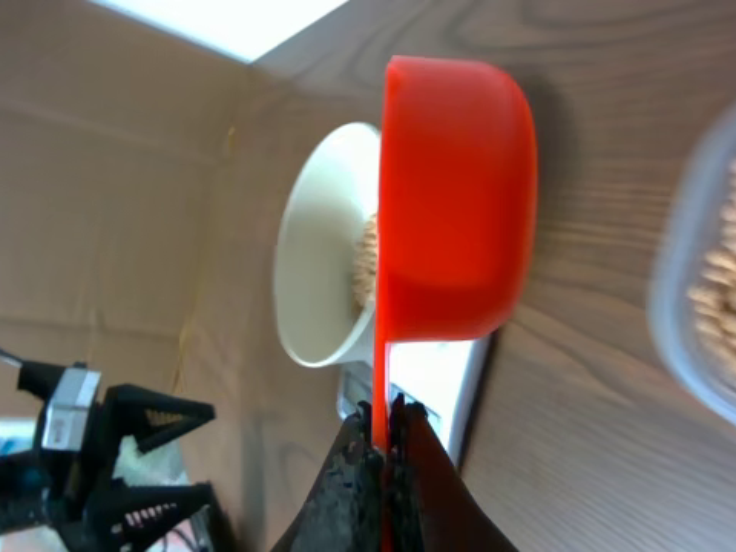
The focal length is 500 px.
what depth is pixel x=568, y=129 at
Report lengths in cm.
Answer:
~31.0 cm.
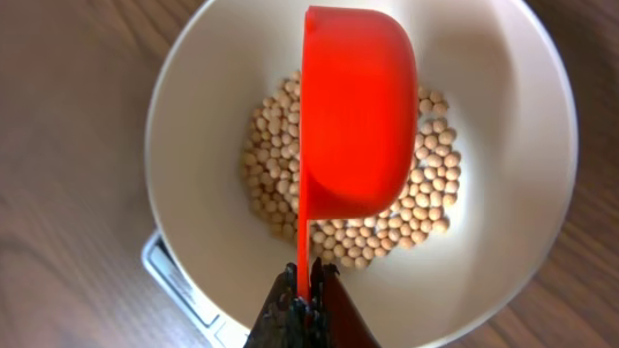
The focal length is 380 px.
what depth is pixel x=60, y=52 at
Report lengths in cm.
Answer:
~31.6 cm.
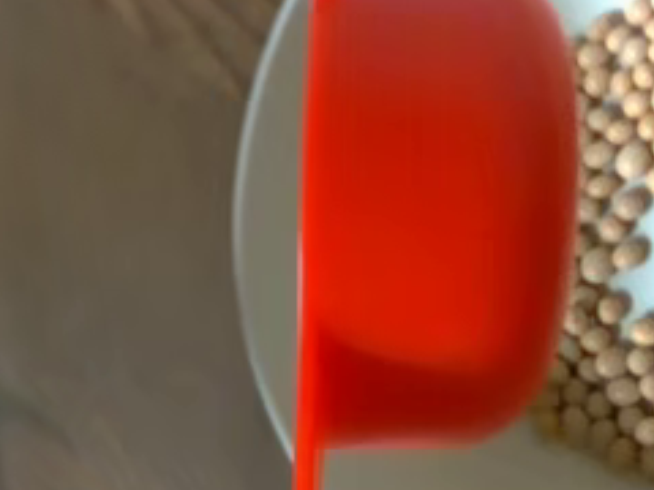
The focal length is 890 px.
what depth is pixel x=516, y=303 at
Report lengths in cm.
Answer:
~9.5 cm.
